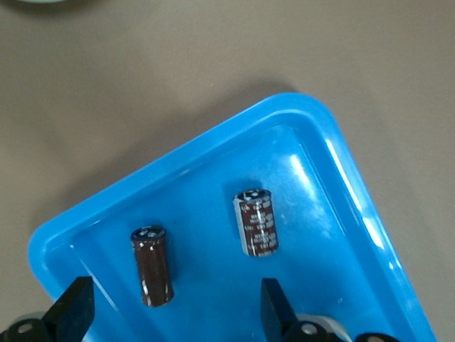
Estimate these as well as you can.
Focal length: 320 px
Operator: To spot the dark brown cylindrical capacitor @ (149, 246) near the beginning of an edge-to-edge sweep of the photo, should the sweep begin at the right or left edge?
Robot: left
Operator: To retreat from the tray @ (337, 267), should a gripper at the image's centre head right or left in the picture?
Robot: left
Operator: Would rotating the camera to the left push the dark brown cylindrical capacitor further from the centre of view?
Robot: no
